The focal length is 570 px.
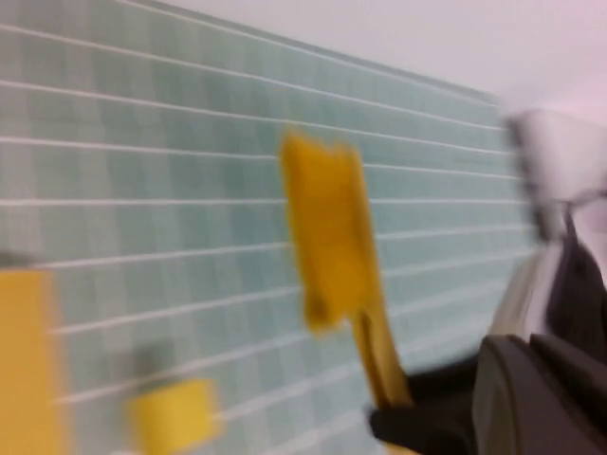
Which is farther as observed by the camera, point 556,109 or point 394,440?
point 556,109

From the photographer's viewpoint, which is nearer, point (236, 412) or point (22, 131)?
point (22, 131)

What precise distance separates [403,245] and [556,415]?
1.828 ft

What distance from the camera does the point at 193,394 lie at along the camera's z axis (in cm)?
35.2

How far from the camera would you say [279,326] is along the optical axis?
1.516 ft

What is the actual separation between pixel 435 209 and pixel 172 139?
14.90 inches

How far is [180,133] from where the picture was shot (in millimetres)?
452

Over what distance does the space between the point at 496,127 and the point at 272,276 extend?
1.971 ft

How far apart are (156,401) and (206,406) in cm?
3.4

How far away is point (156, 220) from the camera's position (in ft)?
1.350

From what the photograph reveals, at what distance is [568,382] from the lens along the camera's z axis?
0.308 ft

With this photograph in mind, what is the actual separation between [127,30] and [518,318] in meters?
0.362

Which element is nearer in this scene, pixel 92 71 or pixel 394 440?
pixel 394 440

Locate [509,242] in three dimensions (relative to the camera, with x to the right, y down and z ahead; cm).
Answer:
(30.5, 1.0, 83.7)

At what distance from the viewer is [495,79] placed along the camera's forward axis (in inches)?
34.28

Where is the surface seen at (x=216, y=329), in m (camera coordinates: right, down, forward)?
(-0.061, 0.069, 0.419)

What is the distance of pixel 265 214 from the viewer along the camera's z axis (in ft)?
1.612

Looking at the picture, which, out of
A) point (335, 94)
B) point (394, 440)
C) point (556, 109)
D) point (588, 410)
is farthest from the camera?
point (556, 109)

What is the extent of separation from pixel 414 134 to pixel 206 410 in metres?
0.483

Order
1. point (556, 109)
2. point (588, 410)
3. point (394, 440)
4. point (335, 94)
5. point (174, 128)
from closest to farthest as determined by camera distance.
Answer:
point (588, 410)
point (394, 440)
point (174, 128)
point (335, 94)
point (556, 109)

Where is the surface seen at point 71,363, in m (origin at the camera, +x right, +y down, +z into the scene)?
(-0.133, 0.075, 0.337)

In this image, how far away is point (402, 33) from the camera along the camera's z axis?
0.654 metres

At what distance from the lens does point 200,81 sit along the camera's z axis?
1.586ft
